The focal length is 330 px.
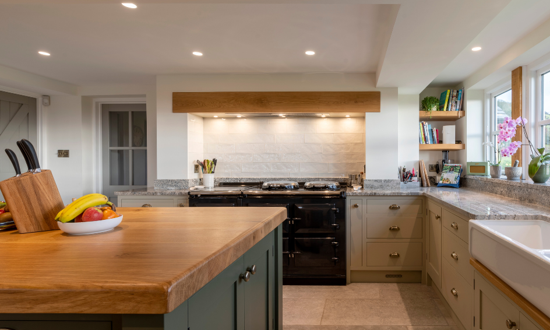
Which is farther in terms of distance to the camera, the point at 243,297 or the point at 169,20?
the point at 169,20

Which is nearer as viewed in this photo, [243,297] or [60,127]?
[243,297]

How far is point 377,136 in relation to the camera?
11.5ft

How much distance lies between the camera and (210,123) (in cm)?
395

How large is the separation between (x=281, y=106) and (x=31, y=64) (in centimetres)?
247

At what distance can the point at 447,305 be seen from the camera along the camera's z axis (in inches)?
100.0

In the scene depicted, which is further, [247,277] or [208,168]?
[208,168]

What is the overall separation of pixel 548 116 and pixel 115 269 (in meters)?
3.40

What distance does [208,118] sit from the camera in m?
3.96

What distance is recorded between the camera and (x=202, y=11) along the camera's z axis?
212 cm

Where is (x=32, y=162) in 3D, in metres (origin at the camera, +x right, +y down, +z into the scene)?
(-0.85, -0.01, 1.16)

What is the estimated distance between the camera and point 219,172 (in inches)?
155

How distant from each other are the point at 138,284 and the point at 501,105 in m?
4.10

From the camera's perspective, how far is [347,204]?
3.20 meters

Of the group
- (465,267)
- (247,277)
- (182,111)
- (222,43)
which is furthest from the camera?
(182,111)

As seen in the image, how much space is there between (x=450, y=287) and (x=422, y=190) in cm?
117

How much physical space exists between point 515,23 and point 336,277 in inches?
97.8

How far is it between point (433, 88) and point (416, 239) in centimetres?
205

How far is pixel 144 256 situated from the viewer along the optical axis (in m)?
0.85

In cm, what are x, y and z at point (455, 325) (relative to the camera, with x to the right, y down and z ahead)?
(126, 112, 234)

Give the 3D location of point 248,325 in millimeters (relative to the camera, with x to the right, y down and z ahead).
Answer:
(-100, 603, 1257)

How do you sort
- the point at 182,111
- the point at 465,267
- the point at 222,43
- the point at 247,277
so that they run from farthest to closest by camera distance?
the point at 182,111 > the point at 222,43 > the point at 465,267 > the point at 247,277

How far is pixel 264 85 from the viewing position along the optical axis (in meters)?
3.50
